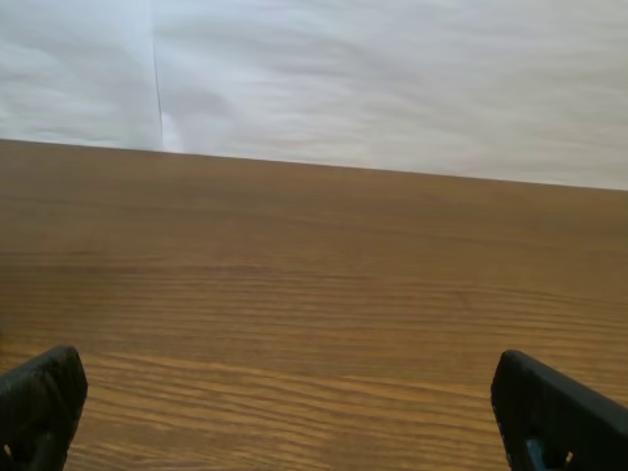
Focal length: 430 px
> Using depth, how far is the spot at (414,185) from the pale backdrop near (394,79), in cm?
I'd say 14.3cm.
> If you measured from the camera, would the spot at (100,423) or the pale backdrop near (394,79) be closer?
That's the spot at (100,423).
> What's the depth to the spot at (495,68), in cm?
It's about 55.9cm away.
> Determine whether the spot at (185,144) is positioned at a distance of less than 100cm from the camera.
yes
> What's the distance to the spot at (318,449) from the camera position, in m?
The camera is 0.259m from the spot at (318,449).
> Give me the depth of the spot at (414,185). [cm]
Close to 60.3cm.
